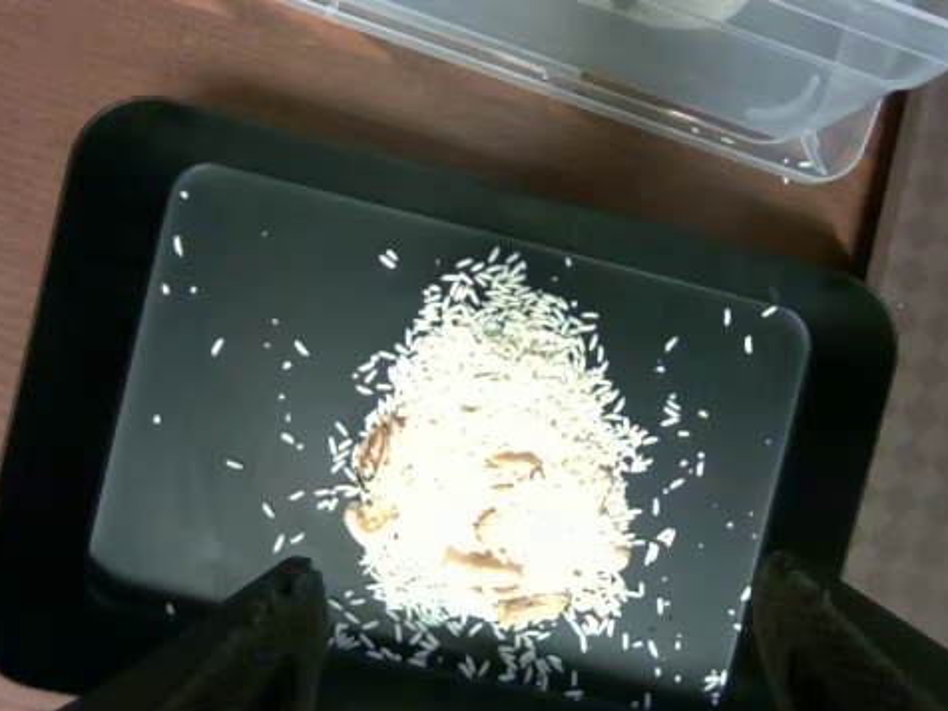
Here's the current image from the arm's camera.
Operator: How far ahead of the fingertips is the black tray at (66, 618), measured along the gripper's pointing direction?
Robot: 9 cm
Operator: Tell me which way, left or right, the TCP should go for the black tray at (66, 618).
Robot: left
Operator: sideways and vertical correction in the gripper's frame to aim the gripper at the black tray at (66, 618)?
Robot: left 16 cm and down 11 cm
